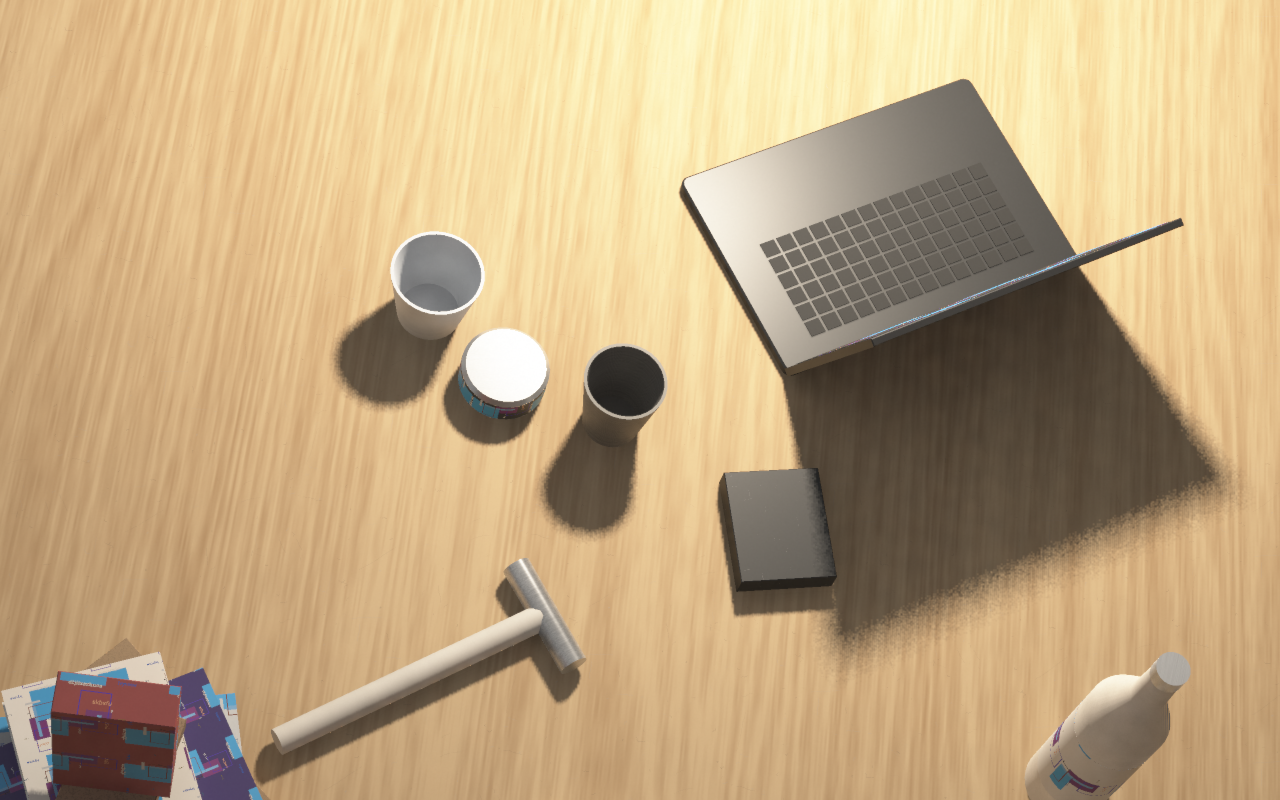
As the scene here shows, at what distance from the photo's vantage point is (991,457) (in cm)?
277.1

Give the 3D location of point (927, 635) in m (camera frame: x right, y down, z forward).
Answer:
(0.272, 0.223, 2.675)

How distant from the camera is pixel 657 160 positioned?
2856mm

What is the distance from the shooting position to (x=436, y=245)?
269.8cm

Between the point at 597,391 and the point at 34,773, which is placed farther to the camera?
the point at 597,391

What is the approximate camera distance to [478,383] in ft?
8.761

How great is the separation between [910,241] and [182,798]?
949mm

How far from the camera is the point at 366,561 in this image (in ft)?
8.560

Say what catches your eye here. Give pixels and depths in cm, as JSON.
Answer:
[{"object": "can", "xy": [503, 373], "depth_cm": 268.0}, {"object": "hammer", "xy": [447, 661], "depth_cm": 255.3}]

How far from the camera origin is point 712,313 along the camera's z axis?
2788 millimetres

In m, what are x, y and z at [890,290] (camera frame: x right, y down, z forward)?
(0.250, -0.109, 2.820)

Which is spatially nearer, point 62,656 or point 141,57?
point 62,656

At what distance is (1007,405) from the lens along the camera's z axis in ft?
9.187

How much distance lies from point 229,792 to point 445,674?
24.0 cm

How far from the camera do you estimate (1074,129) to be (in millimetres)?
2961

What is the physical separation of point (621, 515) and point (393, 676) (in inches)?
11.08

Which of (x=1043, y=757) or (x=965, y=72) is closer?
(x=1043, y=757)

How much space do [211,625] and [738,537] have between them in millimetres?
496
